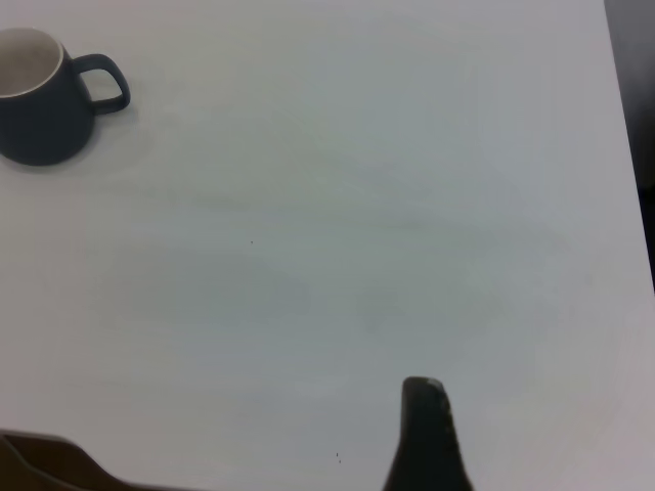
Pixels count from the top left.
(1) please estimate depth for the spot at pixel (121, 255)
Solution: 20.3 in
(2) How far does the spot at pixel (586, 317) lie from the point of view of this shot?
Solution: 20.0 in
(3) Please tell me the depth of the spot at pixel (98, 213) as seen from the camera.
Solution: 21.0 in
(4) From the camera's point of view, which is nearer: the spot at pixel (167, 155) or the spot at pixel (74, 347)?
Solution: the spot at pixel (74, 347)
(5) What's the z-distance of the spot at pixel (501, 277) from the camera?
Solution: 20.5 in
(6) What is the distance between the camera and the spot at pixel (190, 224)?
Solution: 21.0 in
